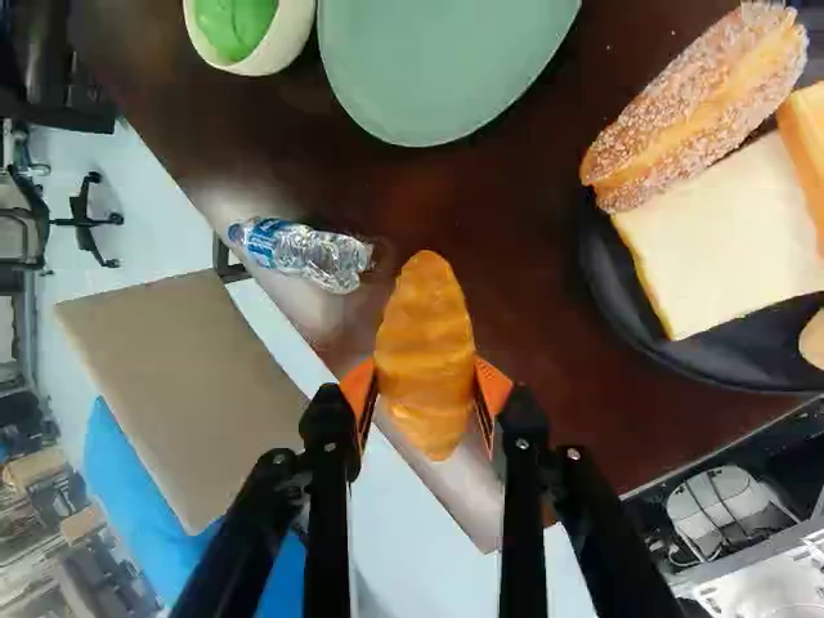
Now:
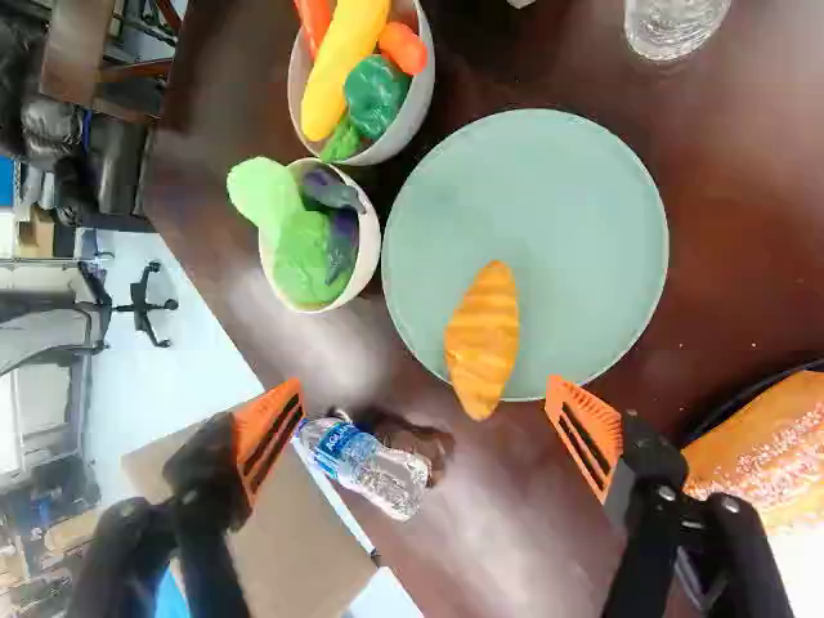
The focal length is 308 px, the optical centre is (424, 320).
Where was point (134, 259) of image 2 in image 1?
[71, 168]
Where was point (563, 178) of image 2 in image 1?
out of view
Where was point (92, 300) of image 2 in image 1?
[26, 207]
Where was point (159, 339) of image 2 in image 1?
[105, 258]
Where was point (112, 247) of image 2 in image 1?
[47, 158]
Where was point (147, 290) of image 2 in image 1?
[88, 204]
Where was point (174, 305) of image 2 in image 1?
[119, 220]
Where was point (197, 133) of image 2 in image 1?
out of view
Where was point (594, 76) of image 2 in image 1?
out of view
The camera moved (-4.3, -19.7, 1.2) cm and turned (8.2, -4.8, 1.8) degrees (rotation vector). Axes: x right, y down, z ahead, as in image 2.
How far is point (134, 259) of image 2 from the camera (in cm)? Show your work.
Match in image 1: (71, 168)
Lens distortion: too large to triangulate
Estimated depth ≈ 253.4 cm
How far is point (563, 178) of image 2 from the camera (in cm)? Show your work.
Match in image 1: out of view, so can't triangulate
Estimated depth ≈ 25.3 cm
